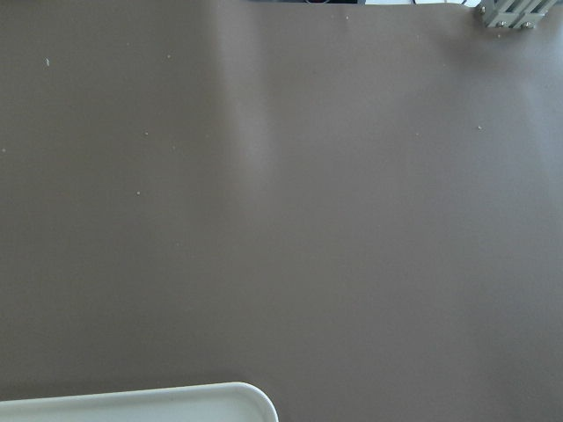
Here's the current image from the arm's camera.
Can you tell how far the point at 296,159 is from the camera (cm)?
40.0 cm
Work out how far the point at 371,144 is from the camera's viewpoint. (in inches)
16.4 in
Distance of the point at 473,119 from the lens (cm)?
44.1 cm
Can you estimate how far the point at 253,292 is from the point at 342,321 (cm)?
8.3 cm
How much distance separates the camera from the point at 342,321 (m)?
0.363 m
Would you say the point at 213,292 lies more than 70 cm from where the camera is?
No
